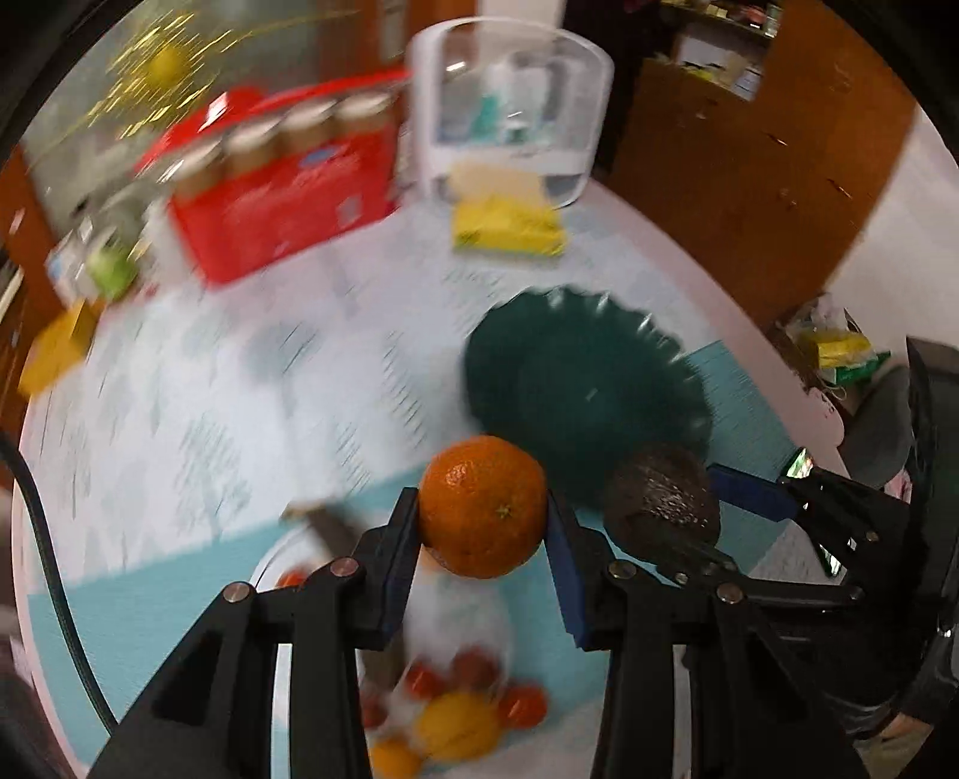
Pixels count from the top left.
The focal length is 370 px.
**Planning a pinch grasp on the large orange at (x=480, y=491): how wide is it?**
0.039 metres

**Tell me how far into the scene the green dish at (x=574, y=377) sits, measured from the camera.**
0.331 metres

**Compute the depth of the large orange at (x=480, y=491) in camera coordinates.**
0.103 metres

